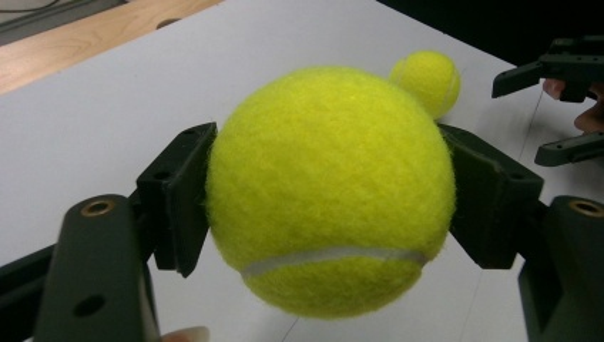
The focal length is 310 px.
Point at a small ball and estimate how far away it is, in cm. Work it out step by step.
Pixel: (428, 80)
Opposite edges: (405, 57), (454, 100)
Apparent span = √((454 − 405)² + (100 − 57)²) = 65 px
Actual span ≈ 5.9 cm
Depth = focal length × actual span / apparent span = 310 × 5.9 / 65 = 28.1 cm
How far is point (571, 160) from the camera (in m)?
0.236
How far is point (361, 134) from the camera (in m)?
0.054
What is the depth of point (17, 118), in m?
0.246
